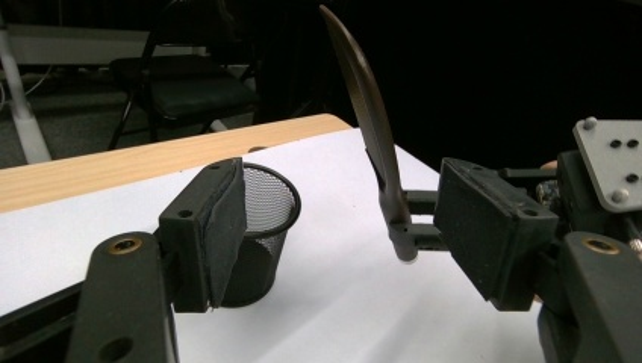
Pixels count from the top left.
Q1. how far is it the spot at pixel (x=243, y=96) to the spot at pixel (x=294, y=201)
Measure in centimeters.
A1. 96.2 cm

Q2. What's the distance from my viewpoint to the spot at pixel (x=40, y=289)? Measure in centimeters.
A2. 26.2 cm

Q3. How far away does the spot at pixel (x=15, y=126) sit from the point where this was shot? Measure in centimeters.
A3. 127.9 cm

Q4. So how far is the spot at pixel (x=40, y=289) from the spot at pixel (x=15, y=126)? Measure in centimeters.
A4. 143.8 cm

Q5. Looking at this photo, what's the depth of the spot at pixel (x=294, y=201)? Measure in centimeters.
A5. 28.2 cm

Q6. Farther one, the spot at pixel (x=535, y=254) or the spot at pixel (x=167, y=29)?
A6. the spot at pixel (x=167, y=29)

